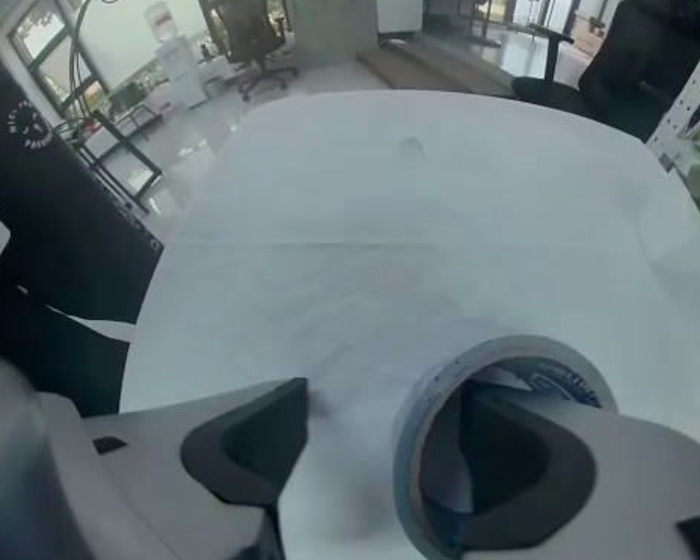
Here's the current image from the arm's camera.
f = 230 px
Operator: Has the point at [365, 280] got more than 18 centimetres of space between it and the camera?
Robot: no
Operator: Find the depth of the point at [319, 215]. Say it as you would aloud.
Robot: sixteen centimetres
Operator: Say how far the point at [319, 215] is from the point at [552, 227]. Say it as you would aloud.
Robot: seventeen centimetres
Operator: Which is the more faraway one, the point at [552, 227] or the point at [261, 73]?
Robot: the point at [261, 73]
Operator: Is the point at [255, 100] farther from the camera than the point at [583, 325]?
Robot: yes
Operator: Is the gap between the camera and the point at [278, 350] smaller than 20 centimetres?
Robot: yes
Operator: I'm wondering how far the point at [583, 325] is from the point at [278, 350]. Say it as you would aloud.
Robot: eighteen centimetres
